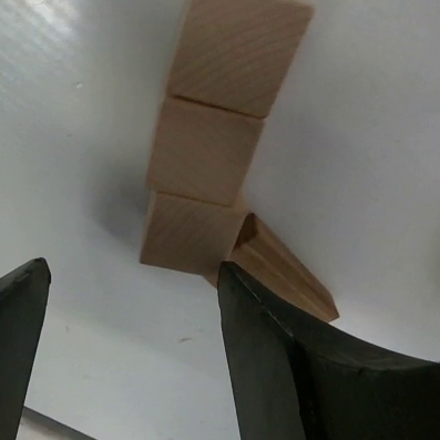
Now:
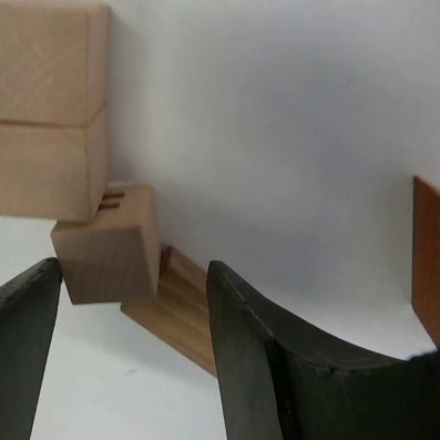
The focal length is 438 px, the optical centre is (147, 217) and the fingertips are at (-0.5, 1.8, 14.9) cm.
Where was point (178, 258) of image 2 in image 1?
[263, 227]
